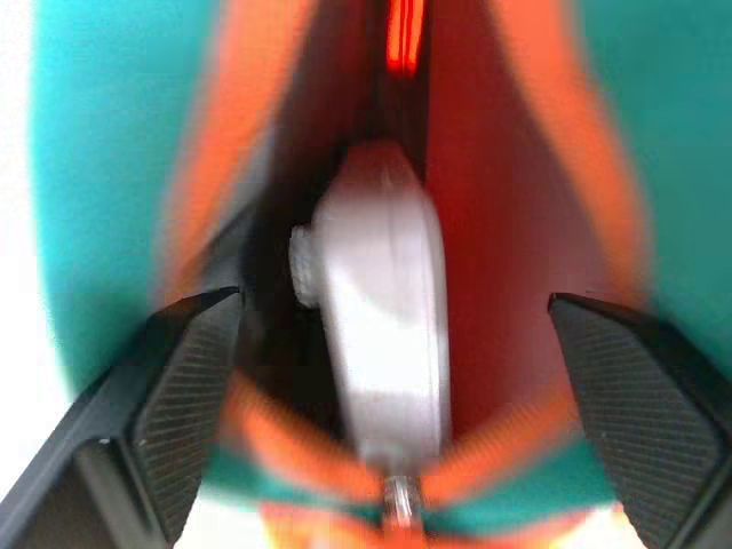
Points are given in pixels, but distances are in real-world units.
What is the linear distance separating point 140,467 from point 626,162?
0.291ft

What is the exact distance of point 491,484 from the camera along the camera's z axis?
0.334 ft

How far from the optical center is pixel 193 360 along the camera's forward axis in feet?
0.237

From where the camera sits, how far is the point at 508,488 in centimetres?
10.0

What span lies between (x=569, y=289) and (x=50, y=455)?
0.337ft

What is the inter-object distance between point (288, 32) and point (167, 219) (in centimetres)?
3.7

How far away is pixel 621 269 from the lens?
0.284 ft

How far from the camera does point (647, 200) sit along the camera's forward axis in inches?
3.06

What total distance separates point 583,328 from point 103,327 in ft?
0.278

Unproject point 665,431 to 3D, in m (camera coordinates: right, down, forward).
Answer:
(0.044, 0.023, 0.065)

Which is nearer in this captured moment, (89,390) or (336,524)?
(89,390)

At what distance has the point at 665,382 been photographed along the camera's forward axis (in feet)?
0.215

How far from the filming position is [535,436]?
0.097 m

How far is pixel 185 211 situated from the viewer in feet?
0.250

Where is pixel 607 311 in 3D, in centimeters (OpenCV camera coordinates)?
(4.3, 0.6, 8.0)

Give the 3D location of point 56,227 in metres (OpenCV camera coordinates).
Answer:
(-0.048, -0.008, 0.069)

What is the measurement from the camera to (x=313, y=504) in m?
0.107

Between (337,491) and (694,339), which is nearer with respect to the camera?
(694,339)

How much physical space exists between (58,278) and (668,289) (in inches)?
3.98

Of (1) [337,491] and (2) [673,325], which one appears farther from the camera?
(1) [337,491]
